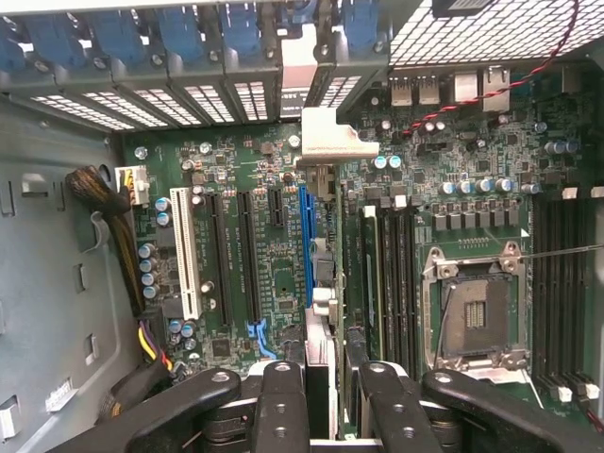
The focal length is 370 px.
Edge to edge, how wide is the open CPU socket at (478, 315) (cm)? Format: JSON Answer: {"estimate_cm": 7.6}
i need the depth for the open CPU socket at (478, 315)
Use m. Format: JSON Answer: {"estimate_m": 0.265}
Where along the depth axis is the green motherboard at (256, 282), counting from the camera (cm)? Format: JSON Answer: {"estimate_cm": 25.0}
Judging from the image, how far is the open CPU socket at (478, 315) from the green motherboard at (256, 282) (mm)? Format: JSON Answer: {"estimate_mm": 160}
